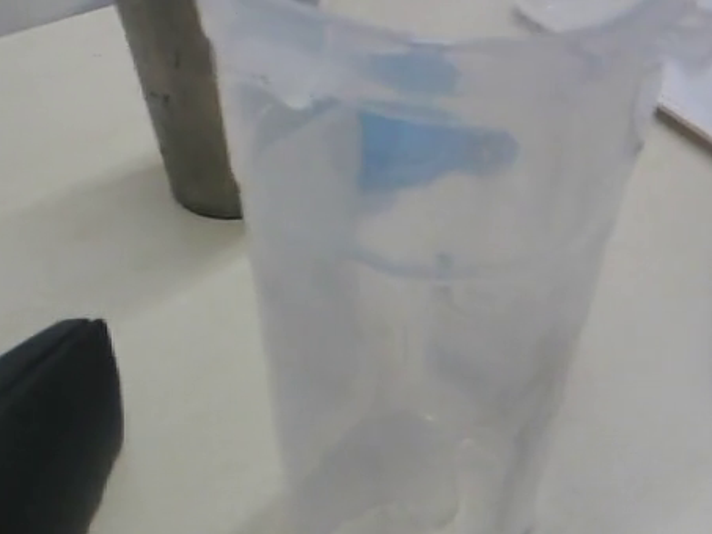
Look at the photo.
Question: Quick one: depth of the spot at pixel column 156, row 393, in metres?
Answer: 0.266

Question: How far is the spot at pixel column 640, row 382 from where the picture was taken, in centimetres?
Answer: 26.0

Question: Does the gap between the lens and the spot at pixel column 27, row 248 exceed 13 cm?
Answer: Yes

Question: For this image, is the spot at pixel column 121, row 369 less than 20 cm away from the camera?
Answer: No

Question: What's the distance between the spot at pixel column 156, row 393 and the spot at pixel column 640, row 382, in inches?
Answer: 6.3

